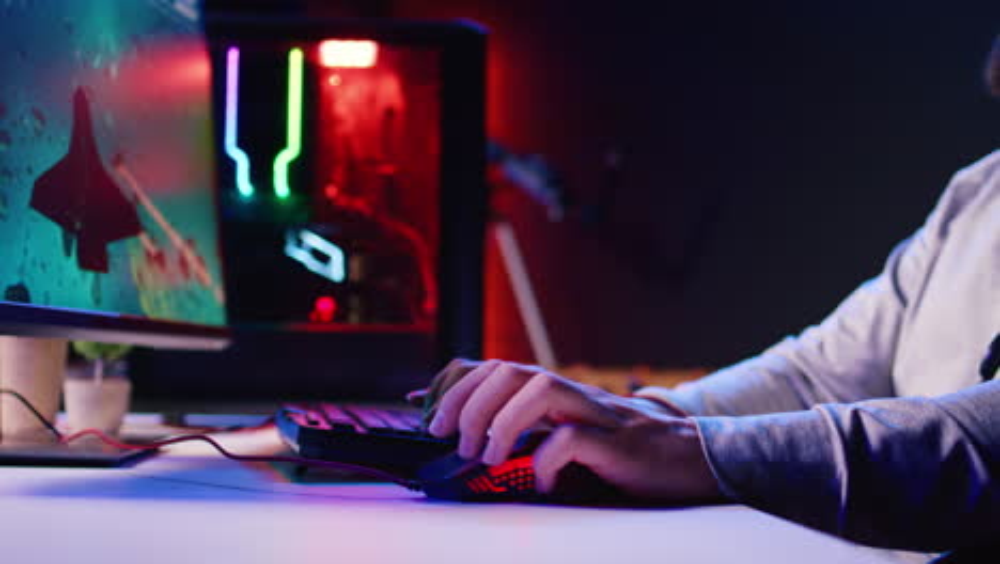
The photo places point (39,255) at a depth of 100.1 cm.
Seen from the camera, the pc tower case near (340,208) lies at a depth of 165.0 cm.
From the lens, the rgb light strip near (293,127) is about 165.3 cm away.
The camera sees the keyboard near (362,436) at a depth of 94.8 cm.
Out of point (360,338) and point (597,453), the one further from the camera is point (360,338).
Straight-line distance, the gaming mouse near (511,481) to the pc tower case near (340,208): 79.4 cm.
